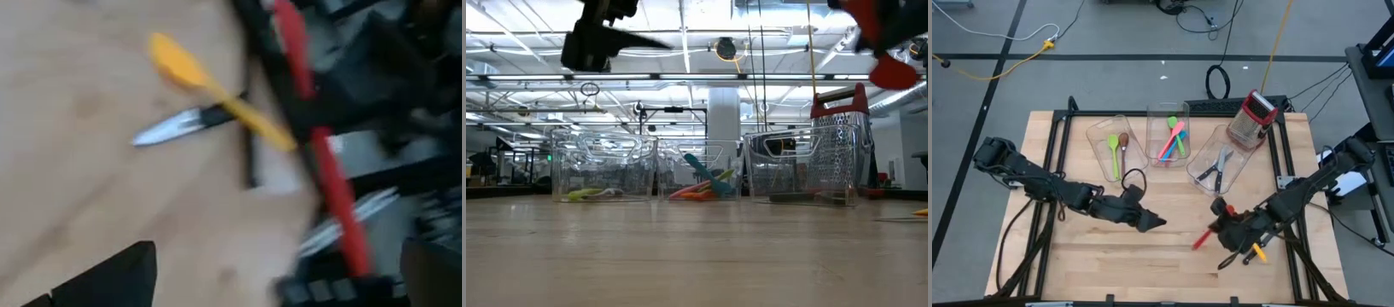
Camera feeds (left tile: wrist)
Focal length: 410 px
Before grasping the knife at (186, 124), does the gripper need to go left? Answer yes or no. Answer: yes
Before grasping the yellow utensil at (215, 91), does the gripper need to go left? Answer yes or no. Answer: yes
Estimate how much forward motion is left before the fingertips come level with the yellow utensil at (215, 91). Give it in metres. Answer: Roughly 0.346 m ahead of the tips.
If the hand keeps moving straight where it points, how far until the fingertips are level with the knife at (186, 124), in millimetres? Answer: 289 mm ahead.
